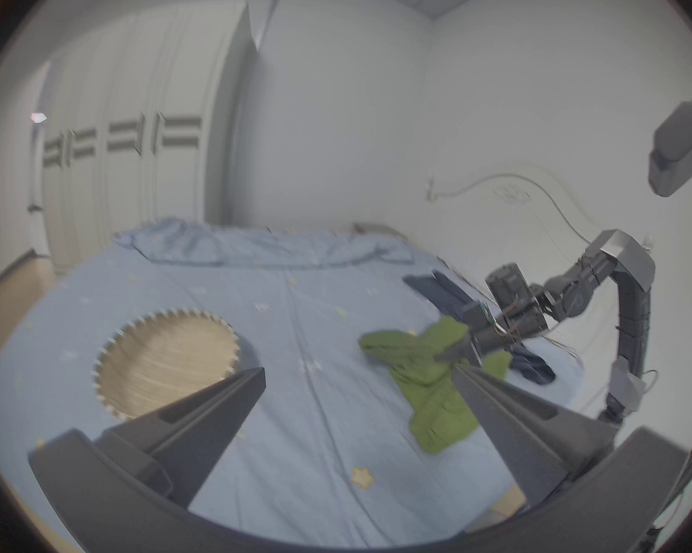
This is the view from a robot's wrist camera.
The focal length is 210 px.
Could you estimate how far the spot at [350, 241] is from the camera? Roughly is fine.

The spot at [350, 241] has a depth from the camera of 1.06 meters.

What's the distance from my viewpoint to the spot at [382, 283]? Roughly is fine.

The z-distance from the camera to the spot at [382, 283] is 0.85 meters.

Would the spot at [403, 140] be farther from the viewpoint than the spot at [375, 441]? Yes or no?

yes

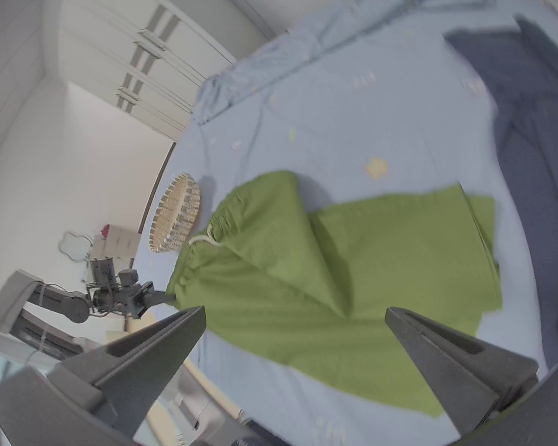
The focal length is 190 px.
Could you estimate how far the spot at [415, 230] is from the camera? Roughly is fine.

The spot at [415, 230] has a depth from the camera of 0.19 meters.

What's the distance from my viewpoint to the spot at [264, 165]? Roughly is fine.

The z-distance from the camera to the spot at [264, 165] is 0.43 meters.

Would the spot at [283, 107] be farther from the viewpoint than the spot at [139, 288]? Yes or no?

yes

